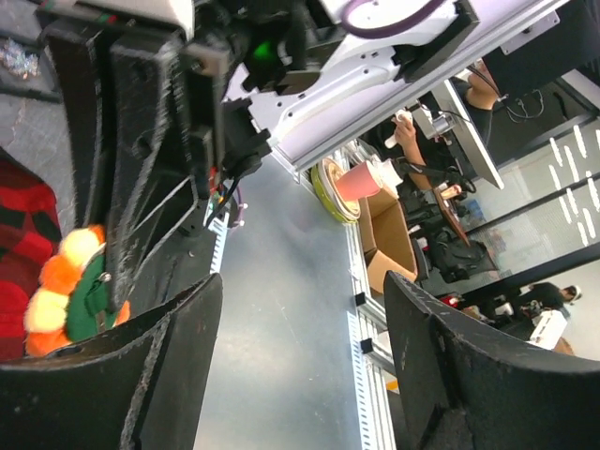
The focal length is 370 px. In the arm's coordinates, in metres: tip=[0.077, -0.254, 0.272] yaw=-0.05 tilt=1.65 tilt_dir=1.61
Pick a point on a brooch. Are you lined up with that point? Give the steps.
Brooch: pixel (66, 291)
Going straight down, the gripper lands at: (25, 421)
Offset right in the image ≈ -0.055 m, ignoring height (the point only appears right of the landing spot because of the viewpoint)
Offset up in the image ≈ 0.002 m
Image right, in the arm's axes = (cos(yaw), sin(yaw)) = (cos(-0.05), sin(-0.05)) = (0.999, -0.050)
Image up, in the arm's axes = (-sin(yaw), cos(yaw)) = (0.050, 0.999)
Move = offset right × image right + offset up × image up = -0.055 × (0.999, -0.050) + 0.002 × (0.050, 0.999) = (-0.055, 0.005) m
Goal = tip + move = (0.077, -0.254) + (-0.055, 0.005) = (0.022, -0.249) m
Distance to move = √((-0.055)² + 0.005²) = 0.055 m
Lined up (within 0.02 m)? 0.055 ≥ 0.02, so no
